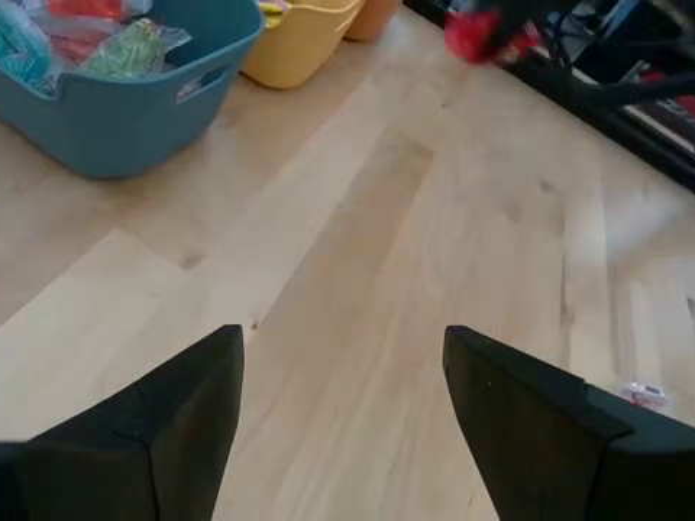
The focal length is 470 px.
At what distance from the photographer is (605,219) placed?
0.50m

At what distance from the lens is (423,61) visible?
543 millimetres

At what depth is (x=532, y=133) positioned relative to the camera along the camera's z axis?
552mm

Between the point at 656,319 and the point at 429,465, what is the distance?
29.8 cm

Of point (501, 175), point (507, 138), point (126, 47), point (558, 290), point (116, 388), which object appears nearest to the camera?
point (116, 388)

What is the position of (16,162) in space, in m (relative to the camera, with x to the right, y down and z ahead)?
(-0.180, -0.053, 0.240)

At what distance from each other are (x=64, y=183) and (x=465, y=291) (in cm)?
26.5

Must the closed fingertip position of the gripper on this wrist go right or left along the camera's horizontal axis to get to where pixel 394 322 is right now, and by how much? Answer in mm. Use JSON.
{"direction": "right", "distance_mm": 27}

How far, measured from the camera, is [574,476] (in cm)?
6.8

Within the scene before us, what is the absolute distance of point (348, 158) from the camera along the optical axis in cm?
37.3

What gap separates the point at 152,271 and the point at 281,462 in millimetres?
116

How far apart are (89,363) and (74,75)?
0.12 metres

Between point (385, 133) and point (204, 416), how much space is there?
373 mm

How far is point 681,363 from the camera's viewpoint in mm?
405

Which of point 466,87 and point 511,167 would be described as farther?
point 466,87

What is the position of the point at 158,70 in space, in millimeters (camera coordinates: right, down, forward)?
(-115, -116, 276)

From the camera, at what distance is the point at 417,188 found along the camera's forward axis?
389 mm

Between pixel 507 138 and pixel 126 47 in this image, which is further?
pixel 507 138

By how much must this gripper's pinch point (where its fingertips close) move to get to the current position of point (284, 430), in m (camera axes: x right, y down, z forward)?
(-0.031, 0.062, 0.113)

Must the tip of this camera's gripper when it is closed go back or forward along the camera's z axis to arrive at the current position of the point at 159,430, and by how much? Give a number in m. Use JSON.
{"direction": "back", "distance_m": 0.050}

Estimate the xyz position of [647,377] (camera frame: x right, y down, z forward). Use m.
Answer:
(0.229, 0.089, 0.374)

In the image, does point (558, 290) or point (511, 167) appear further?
point (511, 167)

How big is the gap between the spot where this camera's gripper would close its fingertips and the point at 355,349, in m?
0.16

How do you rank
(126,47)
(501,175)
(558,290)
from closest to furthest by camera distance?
(126,47) → (558,290) → (501,175)

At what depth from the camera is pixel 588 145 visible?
1.980ft

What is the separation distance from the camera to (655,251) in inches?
20.07

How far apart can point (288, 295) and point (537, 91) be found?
20.59 inches
